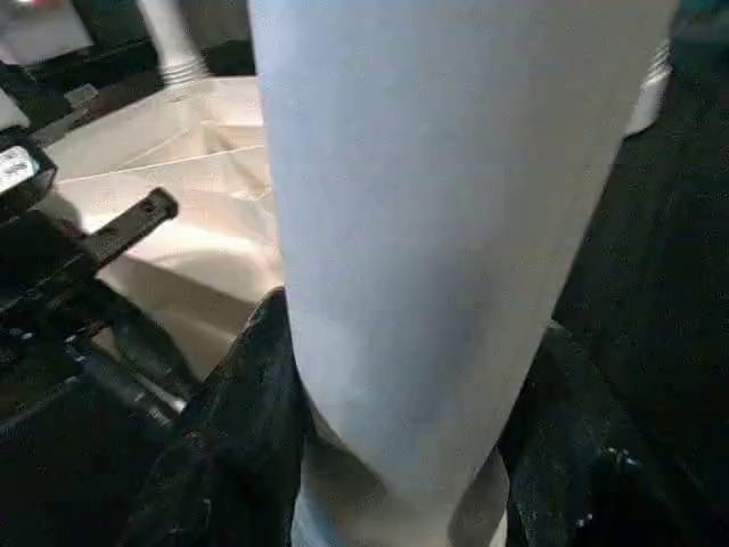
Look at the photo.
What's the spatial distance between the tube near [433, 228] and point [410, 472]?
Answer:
~1.7 inches.
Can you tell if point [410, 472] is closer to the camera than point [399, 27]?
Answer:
No.
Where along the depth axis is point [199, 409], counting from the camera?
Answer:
~2.4 inches.
